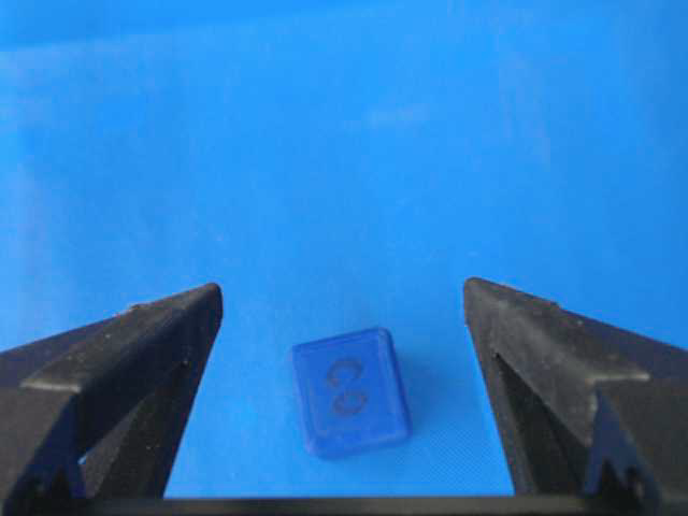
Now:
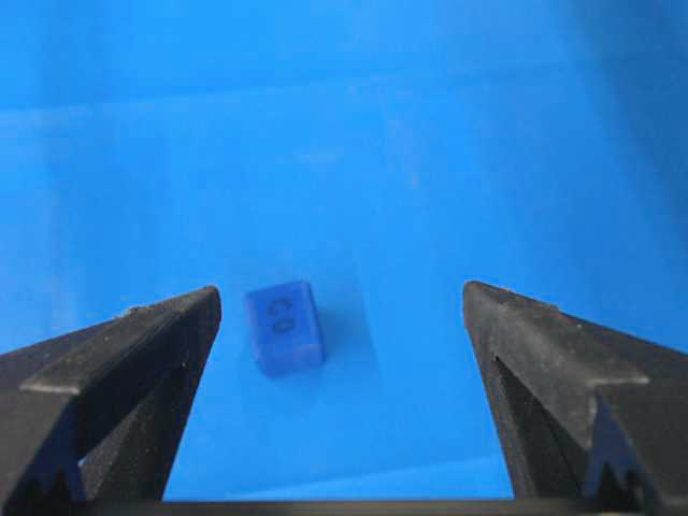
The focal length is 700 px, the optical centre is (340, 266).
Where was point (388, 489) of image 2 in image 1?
out of view
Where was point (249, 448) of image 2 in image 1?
out of view
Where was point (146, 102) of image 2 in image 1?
[164, 47]
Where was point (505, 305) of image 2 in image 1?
on the gripper
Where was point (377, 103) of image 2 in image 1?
[486, 43]
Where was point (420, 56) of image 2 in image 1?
out of view
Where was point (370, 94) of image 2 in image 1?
[475, 29]
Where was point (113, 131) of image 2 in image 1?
[119, 90]
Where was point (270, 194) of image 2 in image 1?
[332, 180]
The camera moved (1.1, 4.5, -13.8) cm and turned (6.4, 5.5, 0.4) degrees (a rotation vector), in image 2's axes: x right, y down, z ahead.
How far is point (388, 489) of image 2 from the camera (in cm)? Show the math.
Match in image 1: out of view, so can't triangulate
Depth by eye ~ 38.7 cm
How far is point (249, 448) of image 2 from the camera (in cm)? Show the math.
Match in image 1: out of view, so can't triangulate
Depth by eye ~ 39.6 cm
